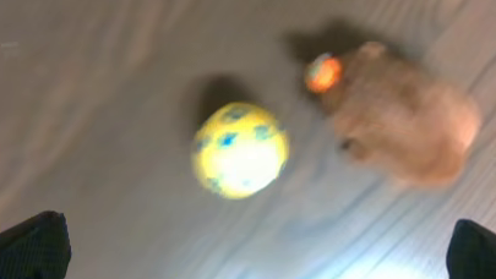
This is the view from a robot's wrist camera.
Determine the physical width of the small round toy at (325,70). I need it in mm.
30 mm.
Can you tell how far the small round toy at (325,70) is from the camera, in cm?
29.0 cm.
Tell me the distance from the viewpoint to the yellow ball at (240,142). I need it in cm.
27.2 cm.
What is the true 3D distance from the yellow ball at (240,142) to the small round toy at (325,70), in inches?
3.2 in.
